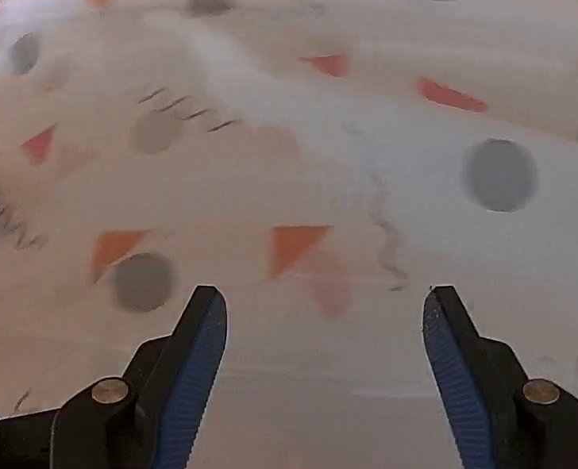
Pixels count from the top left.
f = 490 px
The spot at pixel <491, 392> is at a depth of 74 mm.
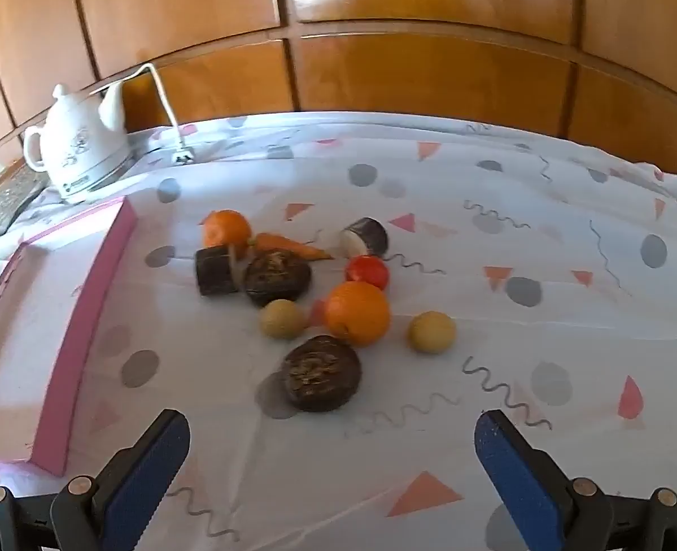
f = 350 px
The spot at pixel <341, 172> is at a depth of 362 mm.
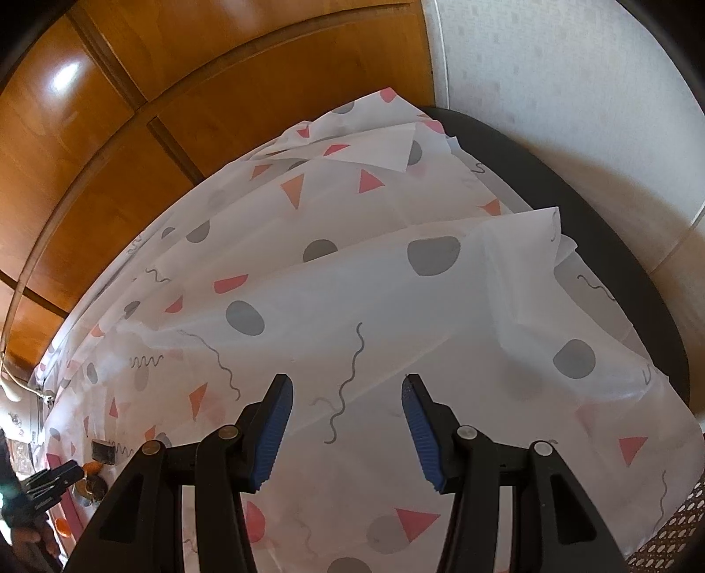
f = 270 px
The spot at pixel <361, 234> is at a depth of 228 mm.
